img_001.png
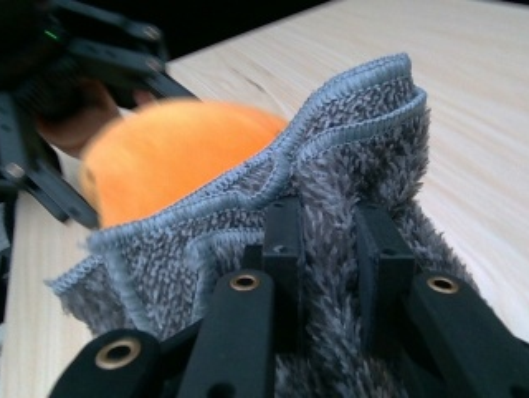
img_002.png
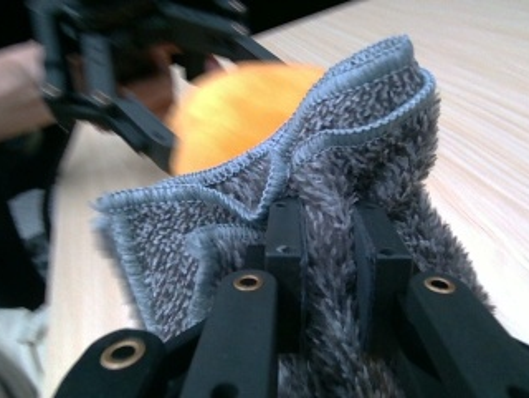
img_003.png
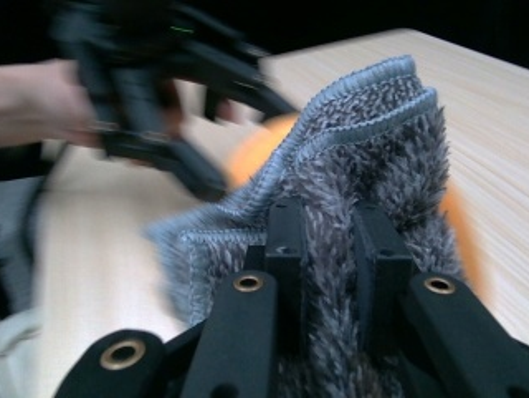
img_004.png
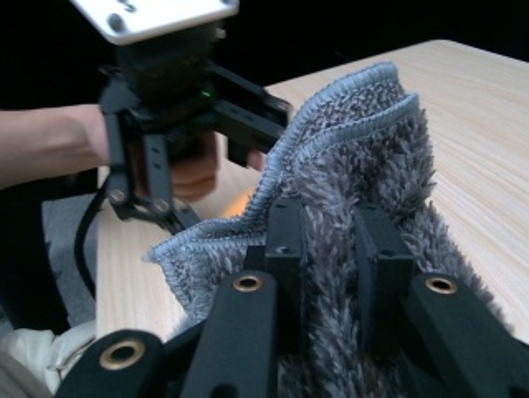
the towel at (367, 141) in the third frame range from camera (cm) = 9.2
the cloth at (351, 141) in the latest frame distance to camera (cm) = 9.4
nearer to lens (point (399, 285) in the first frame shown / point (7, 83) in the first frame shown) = point (399, 285) in the first frame shown
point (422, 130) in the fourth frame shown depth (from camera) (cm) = 9.5
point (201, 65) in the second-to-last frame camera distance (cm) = 22.1
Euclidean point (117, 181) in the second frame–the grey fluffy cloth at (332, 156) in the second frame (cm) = 27.7
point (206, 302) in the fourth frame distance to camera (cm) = 9.8
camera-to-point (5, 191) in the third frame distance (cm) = 138.3
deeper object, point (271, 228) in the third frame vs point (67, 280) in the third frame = point (67, 280) in the third frame
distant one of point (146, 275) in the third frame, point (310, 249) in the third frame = point (146, 275) in the third frame
